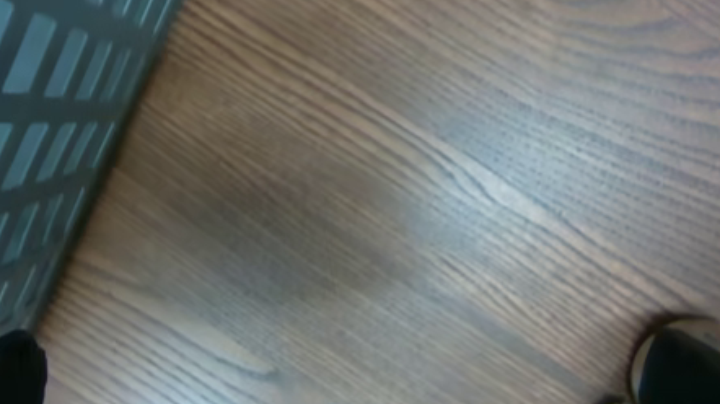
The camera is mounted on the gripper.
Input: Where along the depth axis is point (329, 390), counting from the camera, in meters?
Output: 0.311 m from the camera.
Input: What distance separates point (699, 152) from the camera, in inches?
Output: Estimated at 11.6 in.
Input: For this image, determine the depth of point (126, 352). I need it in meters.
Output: Roughly 0.310 m.
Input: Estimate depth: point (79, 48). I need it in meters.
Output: Around 0.180 m.
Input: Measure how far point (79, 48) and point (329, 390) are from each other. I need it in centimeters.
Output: About 22.5 cm.
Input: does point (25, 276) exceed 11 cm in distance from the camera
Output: Yes
